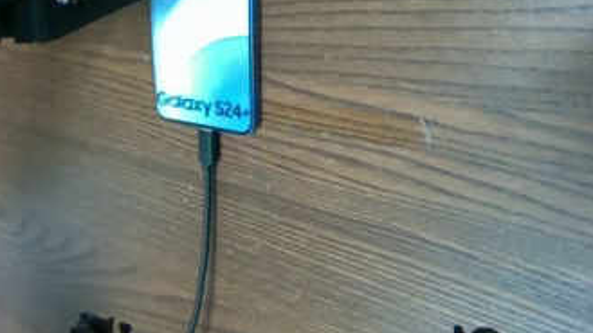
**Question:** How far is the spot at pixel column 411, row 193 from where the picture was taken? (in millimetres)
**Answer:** 293 millimetres

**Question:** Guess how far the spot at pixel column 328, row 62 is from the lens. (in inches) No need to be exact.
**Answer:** 12 inches

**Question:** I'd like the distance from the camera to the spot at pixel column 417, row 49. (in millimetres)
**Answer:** 271 millimetres

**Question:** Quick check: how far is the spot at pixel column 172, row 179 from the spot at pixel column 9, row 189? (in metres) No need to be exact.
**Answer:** 0.21 metres

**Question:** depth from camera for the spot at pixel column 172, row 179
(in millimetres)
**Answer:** 393 millimetres

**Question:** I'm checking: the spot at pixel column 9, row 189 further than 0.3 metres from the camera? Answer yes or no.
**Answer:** Yes

